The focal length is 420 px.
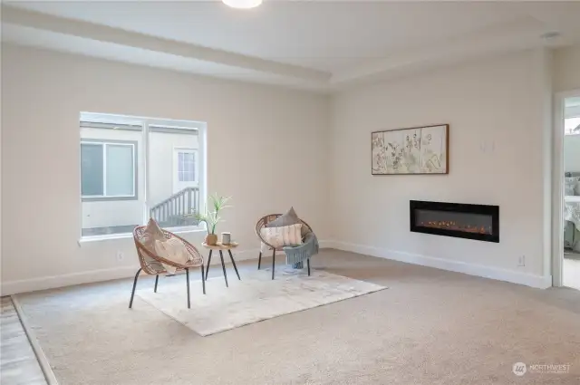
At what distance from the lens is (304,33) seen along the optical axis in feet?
14.9

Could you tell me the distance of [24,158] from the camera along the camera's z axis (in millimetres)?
4520

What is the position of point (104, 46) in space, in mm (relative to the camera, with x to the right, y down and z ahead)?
(-1985, -1563, 4500)

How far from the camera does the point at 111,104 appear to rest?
5062mm

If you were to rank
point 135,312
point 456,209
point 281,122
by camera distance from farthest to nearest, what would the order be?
point 281,122
point 456,209
point 135,312

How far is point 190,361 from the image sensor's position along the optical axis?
110 inches

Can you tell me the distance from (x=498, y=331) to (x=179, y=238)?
3.13 meters

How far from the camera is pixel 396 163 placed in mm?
6066

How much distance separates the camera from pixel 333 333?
3283mm

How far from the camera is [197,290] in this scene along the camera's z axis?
14.7 ft

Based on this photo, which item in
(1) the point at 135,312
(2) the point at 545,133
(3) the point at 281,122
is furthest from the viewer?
(3) the point at 281,122

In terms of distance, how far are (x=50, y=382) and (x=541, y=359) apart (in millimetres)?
3145

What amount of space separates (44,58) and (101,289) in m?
2.62

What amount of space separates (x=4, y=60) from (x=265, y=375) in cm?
418

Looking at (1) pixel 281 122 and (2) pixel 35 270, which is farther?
(1) pixel 281 122

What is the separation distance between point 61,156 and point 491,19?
4818 mm

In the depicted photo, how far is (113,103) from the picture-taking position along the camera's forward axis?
5.08 m

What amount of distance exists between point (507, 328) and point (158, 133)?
15.0ft

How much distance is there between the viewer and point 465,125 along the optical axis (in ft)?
17.3

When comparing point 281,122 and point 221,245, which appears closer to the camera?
point 221,245

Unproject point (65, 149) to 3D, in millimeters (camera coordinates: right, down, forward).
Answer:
(-2552, -485, 4781)

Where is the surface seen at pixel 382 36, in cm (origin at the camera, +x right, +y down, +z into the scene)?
(103, -173, 466)
